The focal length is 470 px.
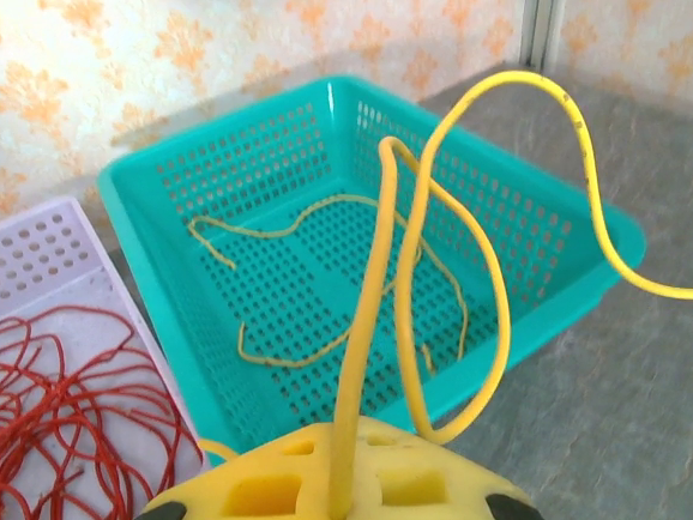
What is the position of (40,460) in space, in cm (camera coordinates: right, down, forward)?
(-21.4, 14.1, 32.3)

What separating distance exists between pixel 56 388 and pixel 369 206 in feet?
1.028

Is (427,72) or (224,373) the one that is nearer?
(224,373)

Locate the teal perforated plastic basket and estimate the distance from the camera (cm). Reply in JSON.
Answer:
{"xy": [542, 328], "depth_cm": 22.8}

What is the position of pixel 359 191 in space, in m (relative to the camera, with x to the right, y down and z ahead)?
(0.013, -0.073, 0.501)

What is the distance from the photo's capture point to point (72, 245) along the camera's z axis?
446 mm

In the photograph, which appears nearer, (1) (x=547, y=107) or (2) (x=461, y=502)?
(2) (x=461, y=502)

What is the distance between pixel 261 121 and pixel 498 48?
16.37 inches

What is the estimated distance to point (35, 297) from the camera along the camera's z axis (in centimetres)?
44.5

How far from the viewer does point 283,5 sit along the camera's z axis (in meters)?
0.489

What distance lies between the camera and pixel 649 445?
282mm

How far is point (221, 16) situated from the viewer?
1.510ft

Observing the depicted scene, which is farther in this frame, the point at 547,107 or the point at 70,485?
the point at 547,107

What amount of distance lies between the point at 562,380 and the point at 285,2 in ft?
1.442

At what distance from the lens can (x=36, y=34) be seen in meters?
0.389

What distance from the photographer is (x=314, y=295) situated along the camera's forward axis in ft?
1.322

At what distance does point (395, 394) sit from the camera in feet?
1.073

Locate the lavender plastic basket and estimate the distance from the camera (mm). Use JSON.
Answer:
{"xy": [24, 252], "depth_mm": 424}

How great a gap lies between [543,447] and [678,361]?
11.7cm
